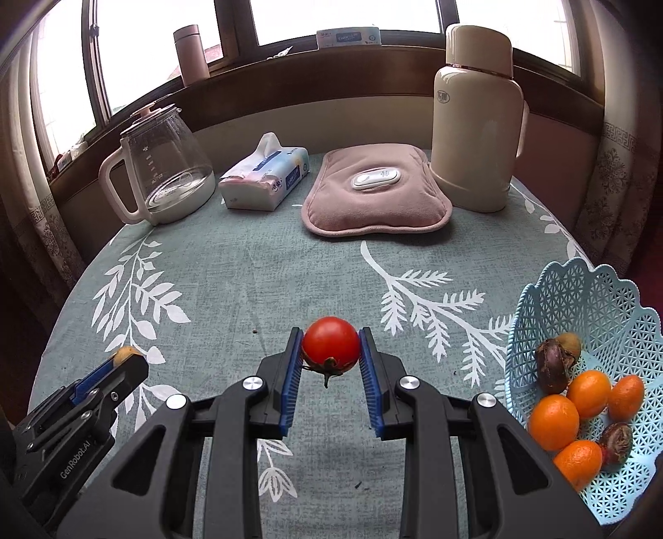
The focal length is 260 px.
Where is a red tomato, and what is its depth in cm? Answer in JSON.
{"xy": [330, 341], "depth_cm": 10.6}
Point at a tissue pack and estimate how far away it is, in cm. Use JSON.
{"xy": [265, 174], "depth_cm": 32.1}
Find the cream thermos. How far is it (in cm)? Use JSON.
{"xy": [477, 120], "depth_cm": 21.9}
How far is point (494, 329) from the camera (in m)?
0.17
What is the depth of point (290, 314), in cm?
21.5
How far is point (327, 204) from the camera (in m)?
0.28
